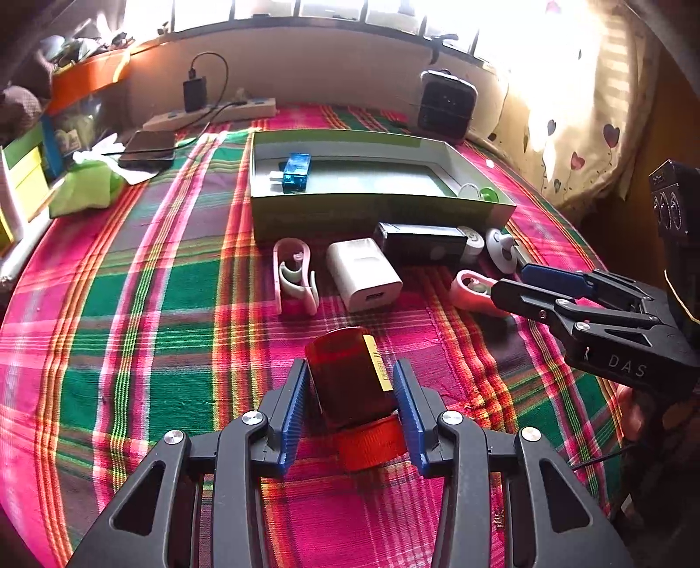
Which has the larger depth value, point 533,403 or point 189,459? point 533,403
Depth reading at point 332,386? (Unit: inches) 4.0
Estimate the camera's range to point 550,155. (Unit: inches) 17.4
